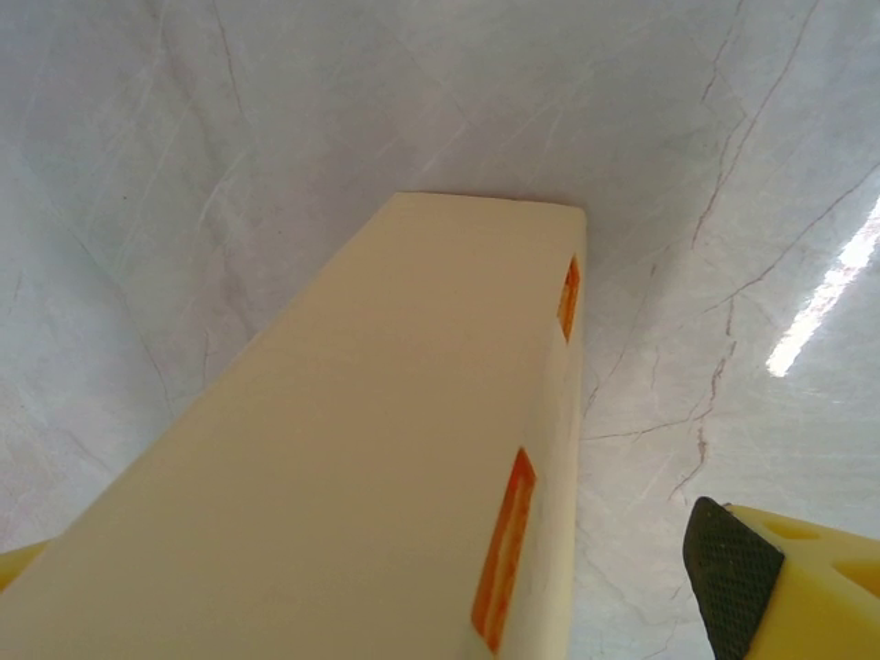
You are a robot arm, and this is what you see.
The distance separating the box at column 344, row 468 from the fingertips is 4.0 centimetres.
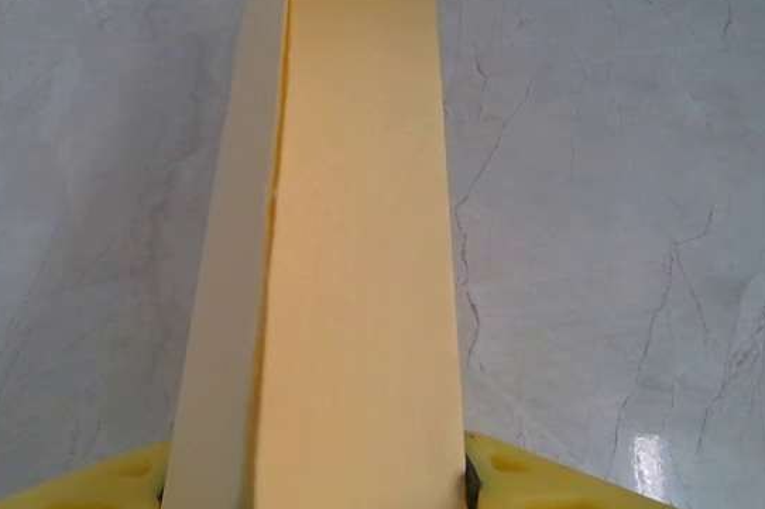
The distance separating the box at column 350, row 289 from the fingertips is 3.2 centimetres.
